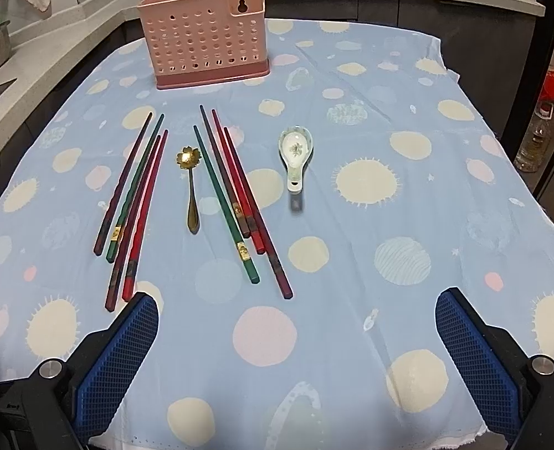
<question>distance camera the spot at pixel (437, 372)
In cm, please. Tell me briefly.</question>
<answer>Along the camera's viewing axis, the spot at pixel (437, 372) is 20.8 centimeters out.</answer>
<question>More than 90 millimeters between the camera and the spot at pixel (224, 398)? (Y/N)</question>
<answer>Y</answer>
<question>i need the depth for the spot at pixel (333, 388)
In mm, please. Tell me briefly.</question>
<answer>The distance between the lens and the spot at pixel (333, 388) is 213 millimeters.</answer>
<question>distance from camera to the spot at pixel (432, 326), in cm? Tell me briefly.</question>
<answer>The camera is separated from the spot at pixel (432, 326) by 23.1 centimeters.</answer>
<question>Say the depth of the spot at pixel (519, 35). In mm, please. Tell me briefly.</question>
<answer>The distance from the camera to the spot at pixel (519, 35) is 787 millimeters.</answer>
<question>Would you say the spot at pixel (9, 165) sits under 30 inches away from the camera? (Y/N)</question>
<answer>Y</answer>
